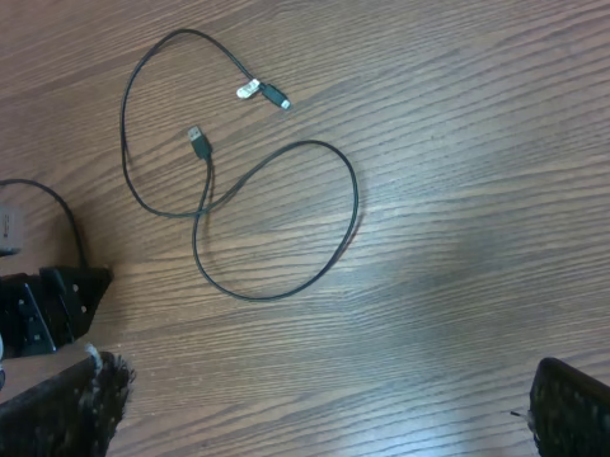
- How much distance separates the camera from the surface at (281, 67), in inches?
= 16
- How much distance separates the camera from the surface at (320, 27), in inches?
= 15
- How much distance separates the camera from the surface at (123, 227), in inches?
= 18
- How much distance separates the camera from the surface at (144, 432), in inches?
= 18
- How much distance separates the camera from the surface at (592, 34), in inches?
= 13
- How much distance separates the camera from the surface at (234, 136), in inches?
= 16
